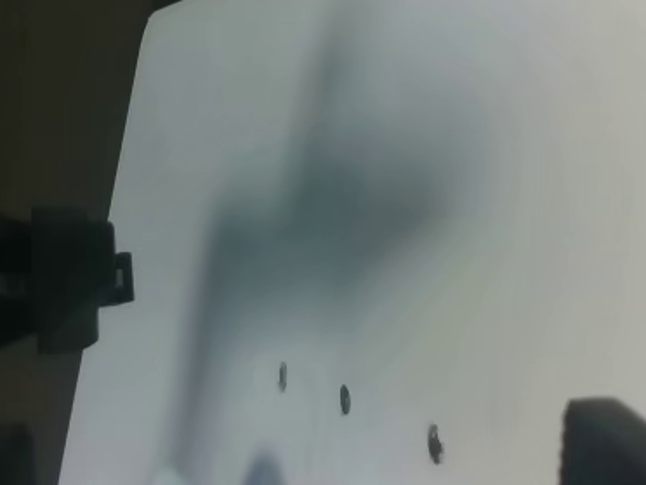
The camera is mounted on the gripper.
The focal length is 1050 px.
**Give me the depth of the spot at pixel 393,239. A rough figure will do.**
I'd estimate 0.4 metres.

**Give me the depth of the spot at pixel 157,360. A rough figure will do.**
I'd estimate 0.6 metres.

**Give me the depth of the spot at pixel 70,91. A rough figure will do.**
I'd estimate 1.5 metres.

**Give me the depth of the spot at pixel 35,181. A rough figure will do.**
I'd estimate 1.6 metres.

